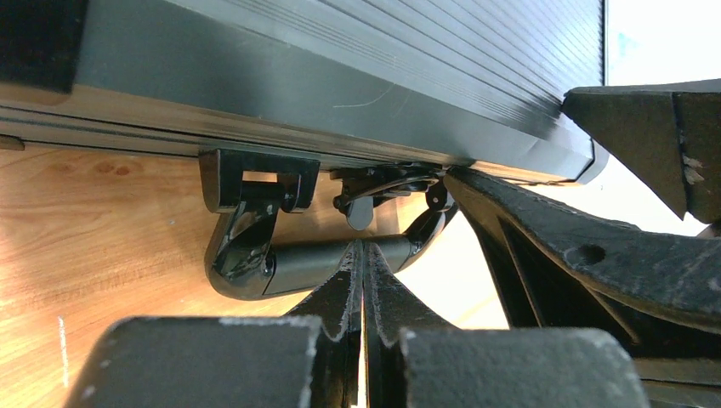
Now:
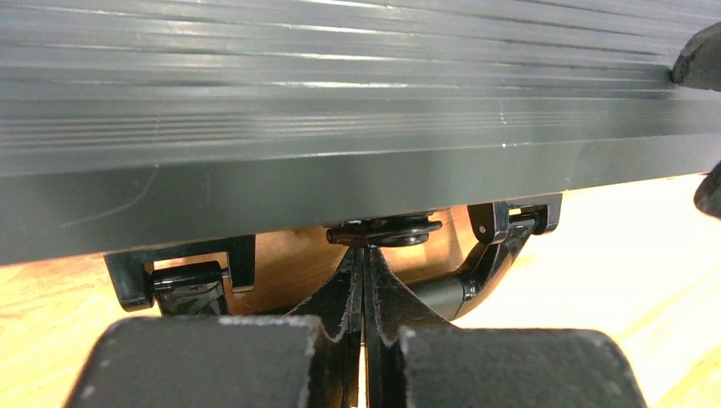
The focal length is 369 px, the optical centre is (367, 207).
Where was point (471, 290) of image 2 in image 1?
[415, 248]
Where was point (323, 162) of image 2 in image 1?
[448, 109]
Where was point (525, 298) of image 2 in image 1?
[434, 267]
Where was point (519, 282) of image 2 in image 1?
[432, 254]
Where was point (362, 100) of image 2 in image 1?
[466, 79]
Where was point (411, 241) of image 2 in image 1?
[419, 190]
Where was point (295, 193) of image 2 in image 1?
[431, 124]
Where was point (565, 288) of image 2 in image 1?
[457, 263]
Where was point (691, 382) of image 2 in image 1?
hidden
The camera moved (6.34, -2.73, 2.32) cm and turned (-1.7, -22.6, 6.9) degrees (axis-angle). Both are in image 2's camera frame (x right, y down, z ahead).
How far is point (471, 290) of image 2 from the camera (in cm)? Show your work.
In image 1: (415, 248)
Lens distortion: small
Corrected for the turn = (415, 248) rotated by (1.7, 22.6, -6.9) degrees = (584, 225)
Disparity in x = 584 - 471 = 113 px
Pixels from centre = 584 - 367 = 217 px
Depth = (focal length × move right - pixels from centre × move ahead) / disparity = (369 × 6.34 - 217 × 2.32) / 113 = (2339.46 - 503.44) / 113 = 1836.02 / 113 = 16.2 cm
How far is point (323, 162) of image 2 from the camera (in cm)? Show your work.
In image 1: (448, 109)
Lens distortion: small
Corrected for the turn = (448, 109) rotated by (1.7, 22.6, -6.9) degrees = (610, 57)
Disparity in x = 610 - 323 = 287 px
Pixels from centre = 610 - 367 = 243 px
Depth = (focal length × move right - pixels from centre × move ahead) / disparity = (369 × 6.34 - 243 × 2.32) / 287 = (2339.46 - 563.76) / 287 = 1775.7 / 287 = 6.2 cm
